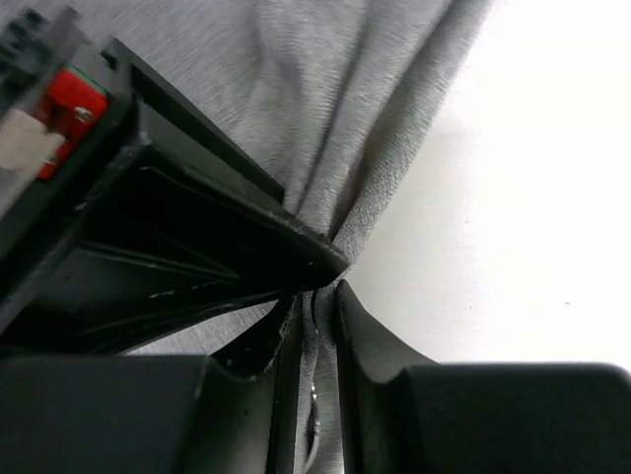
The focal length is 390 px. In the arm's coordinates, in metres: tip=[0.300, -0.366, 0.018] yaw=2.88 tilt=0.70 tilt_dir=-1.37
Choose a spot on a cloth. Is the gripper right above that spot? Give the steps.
Cloth: pixel (327, 89)
Where the gripper would land: (316, 287)
Offset right in the picture ≈ 0.004 m
Offset up in the picture ≈ 0.071 m
Picture right, in the arm's axes = (cos(yaw), sin(yaw)) = (cos(2.88), sin(2.88)) = (-0.966, 0.259)
Picture up, in the arm's axes = (-sin(yaw), cos(yaw)) = (-0.259, -0.966)
Move = offset right × picture right + offset up × picture up = 0.004 × (-0.966, 0.259) + 0.071 × (-0.259, -0.966) = (-0.022, -0.068) m
Goal = tip + move = (0.300, -0.366) + (-0.022, -0.068) = (0.278, -0.434) m
Length of the move = √((-0.022)² + (-0.068)²) = 0.071 m
Lined up (within 0.02 m)? 0.071 ≥ 0.02, so no
